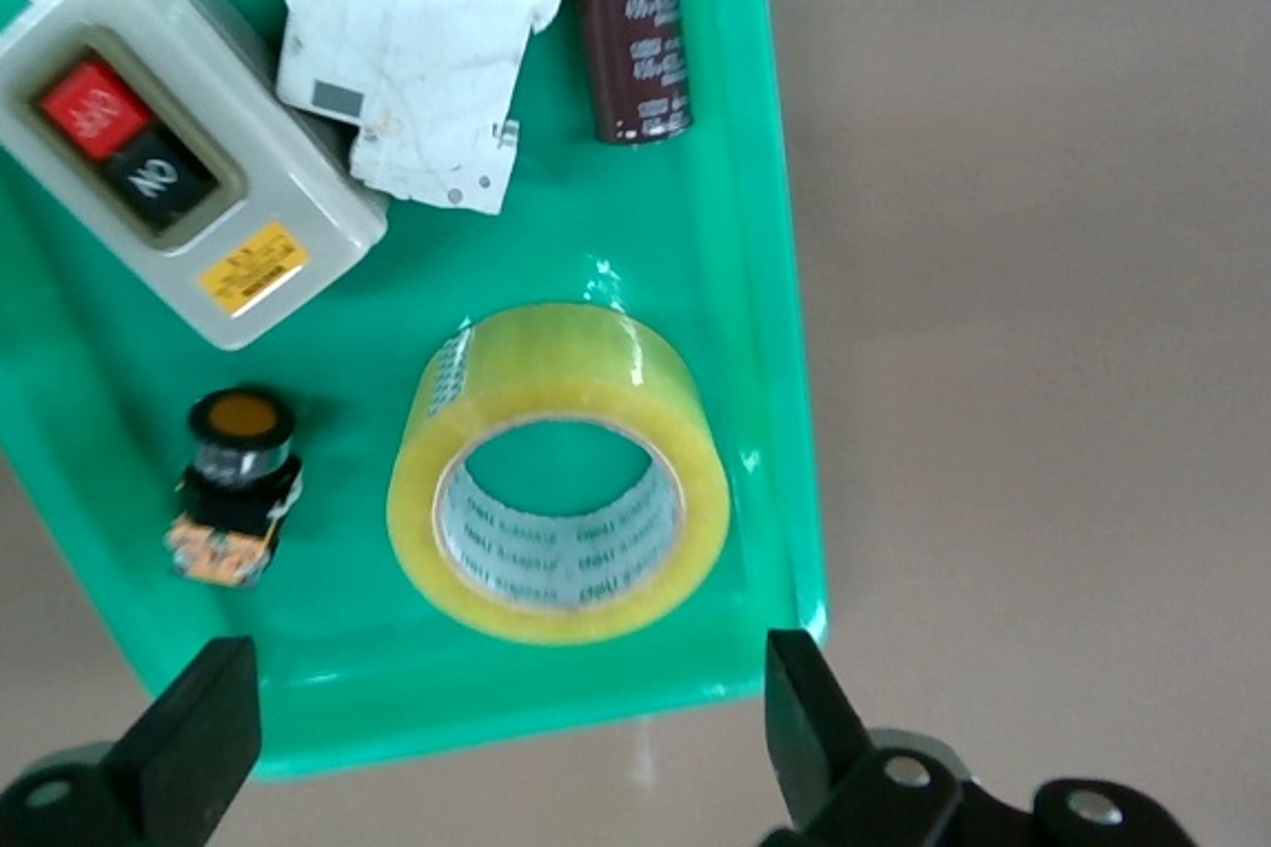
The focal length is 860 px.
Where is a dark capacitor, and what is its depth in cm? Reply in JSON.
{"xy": [637, 45], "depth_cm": 23.2}
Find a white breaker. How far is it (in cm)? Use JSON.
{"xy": [420, 83], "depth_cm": 22.8}
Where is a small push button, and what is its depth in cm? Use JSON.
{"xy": [236, 482], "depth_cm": 28.7}
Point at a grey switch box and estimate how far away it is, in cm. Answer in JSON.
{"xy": [163, 194], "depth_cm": 22.0}
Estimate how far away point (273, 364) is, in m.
0.303
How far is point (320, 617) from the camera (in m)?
0.356
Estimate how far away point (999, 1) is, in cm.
26.2
